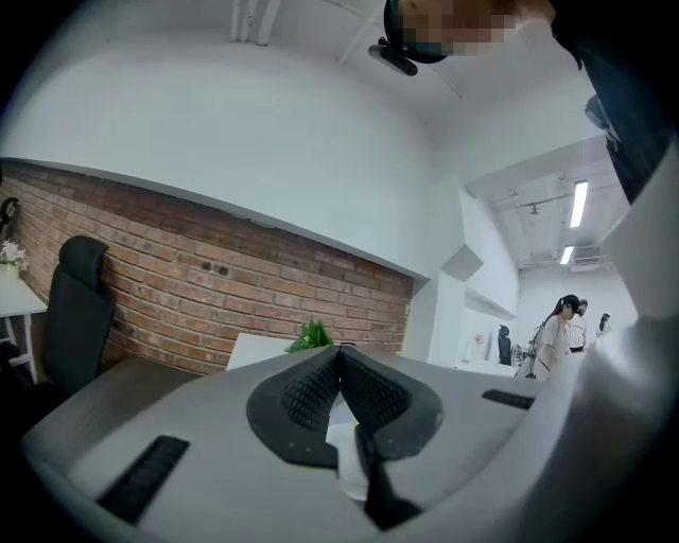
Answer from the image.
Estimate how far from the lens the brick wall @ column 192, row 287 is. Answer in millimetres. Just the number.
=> 489
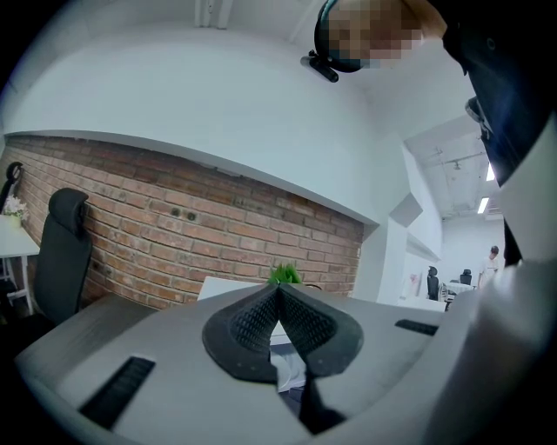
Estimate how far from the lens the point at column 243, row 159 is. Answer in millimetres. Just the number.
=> 453
